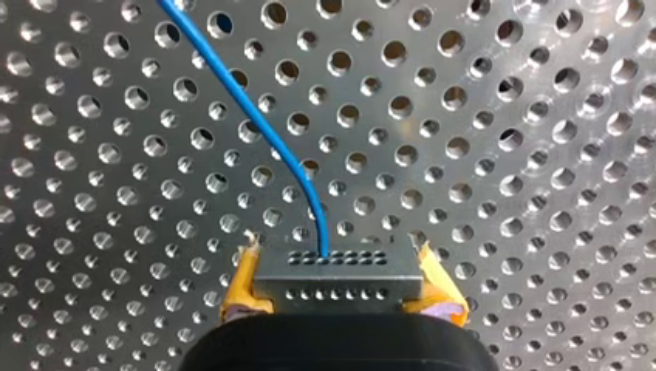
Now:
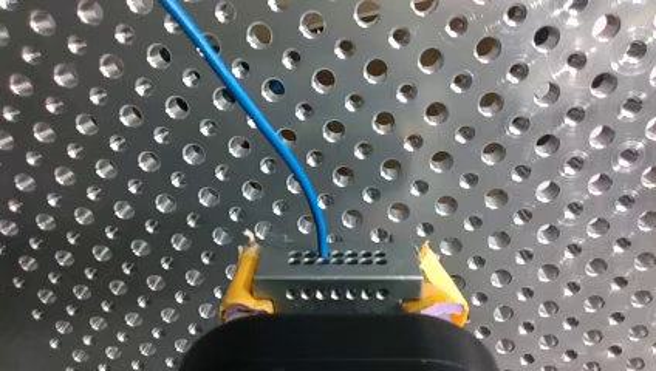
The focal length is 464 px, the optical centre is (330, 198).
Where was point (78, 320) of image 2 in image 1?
[77, 309]
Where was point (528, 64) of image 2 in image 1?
[491, 58]
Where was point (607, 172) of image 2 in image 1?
[569, 166]
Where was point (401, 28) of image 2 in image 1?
out of view
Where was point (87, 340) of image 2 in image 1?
[87, 330]
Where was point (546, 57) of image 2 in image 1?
[510, 52]
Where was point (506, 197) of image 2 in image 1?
[476, 189]
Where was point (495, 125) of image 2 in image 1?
[462, 121]
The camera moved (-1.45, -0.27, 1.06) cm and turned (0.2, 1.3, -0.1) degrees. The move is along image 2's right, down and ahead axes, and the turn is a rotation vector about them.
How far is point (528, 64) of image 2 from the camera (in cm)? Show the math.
In image 1: (491, 58)
Lens distortion: small
Corrected for the turn = (491, 58) rotated by (-0.2, -1.3, 0.1) degrees = (479, 61)
Shift in x = 479 − 528 = -49 px
Pixels from centre = 479 − 330 = 149 px
Depth = (focal length × move right − pixels from centre × move ahead) / shift = (464 × (-1.45) − 149 × 1.06) / (-49) = (-672.8 − 157.94) / (-49) = -830.74 / (-49) = 17.0 cm
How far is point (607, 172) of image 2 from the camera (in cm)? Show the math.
In image 1: (569, 166)
Lens distortion: small
Corrected for the turn = (569, 166) rotated by (-0.2, -1.3, 0.1) degrees = (556, 168)
Shift in x = 556 − 607 = -51 px
Pixels from centre = 556 − 330 = 226 px
Depth = (focal length × move right − pixels from centre × move ahead) / shift = (464 × (-1.45) − 226 × 1.06) / (-51) = (-672.8 − 239.56) / (-51) = -912.36 / (-51) = 17.9 cm
